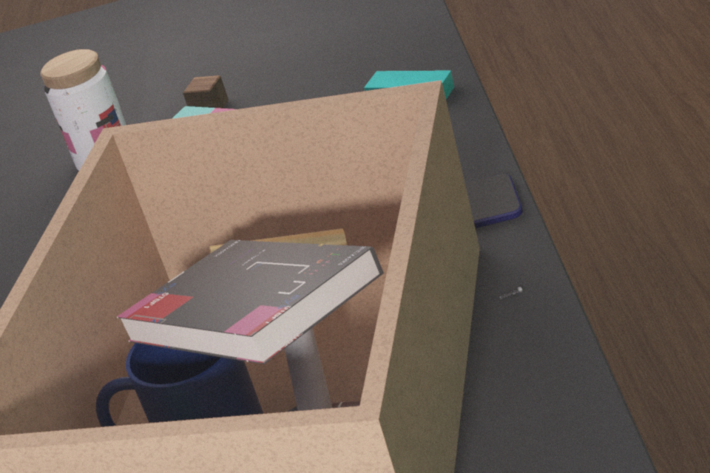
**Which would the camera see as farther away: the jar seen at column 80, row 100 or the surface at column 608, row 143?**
The surface at column 608, row 143.

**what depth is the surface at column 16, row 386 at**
94 centimeters.

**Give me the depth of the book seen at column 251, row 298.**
92 centimeters.

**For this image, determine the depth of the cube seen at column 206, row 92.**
150 centimeters.

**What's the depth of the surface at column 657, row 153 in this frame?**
243 centimeters.

